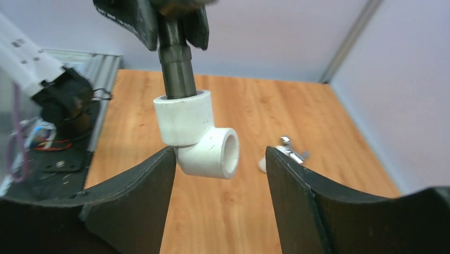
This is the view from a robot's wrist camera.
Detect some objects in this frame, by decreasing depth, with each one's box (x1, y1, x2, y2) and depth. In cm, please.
- white plastic fitting: [153, 90, 239, 179], 14.1 cm
- silver metal part: [159, 18, 196, 99], 13.4 cm

